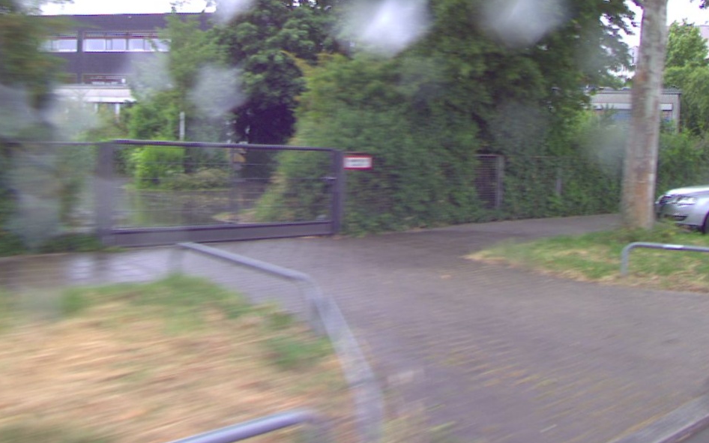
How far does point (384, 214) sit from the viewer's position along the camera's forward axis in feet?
41.5

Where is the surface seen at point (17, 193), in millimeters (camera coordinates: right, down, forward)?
(-3909, -308, 8309)

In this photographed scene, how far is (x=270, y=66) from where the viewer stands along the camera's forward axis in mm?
27235

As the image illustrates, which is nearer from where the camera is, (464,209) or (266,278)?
(266,278)

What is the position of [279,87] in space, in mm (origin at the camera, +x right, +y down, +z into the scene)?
(-2798, -4794, 27181)

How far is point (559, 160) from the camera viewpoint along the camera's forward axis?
1655cm

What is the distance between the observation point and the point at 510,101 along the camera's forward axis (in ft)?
49.7

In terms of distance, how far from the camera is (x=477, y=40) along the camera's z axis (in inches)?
533

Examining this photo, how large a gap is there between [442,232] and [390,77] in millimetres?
3071

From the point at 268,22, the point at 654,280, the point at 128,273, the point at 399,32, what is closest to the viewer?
the point at 128,273

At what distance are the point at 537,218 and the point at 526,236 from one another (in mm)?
3326

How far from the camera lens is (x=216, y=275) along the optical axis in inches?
304

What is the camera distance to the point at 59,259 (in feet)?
27.2

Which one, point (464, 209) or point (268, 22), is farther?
point (268, 22)

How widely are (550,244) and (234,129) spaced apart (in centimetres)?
2439

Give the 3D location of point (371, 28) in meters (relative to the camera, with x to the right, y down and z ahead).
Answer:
(0.32, -3.63, 14.34)

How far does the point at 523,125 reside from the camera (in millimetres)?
15539

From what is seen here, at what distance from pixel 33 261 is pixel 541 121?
10975 millimetres

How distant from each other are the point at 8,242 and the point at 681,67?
36.4 metres

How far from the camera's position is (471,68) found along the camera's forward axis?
1389 centimetres

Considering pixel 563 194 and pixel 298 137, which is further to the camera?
pixel 563 194

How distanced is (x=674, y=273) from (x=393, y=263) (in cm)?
324

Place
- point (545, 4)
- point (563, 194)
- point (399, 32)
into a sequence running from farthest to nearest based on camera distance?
point (563, 194) → point (399, 32) → point (545, 4)
